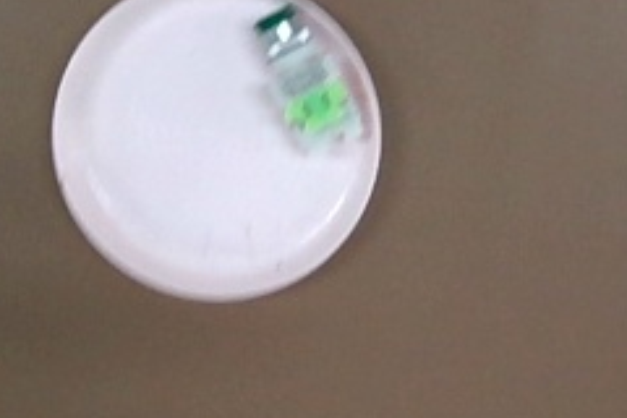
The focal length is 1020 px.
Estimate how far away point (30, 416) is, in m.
0.609
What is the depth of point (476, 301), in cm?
60.9
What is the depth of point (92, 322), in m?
0.603
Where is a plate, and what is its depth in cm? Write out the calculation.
Position in the image: (160, 176)
Edges: (53, 137), (380, 137)
Size in the image = 380 - 53 = 327 px
Real size ≈ 18.6 cm
Depth = focal length · real size / size in the image = 1020 · 18.6 / 327 = 58.0 cm
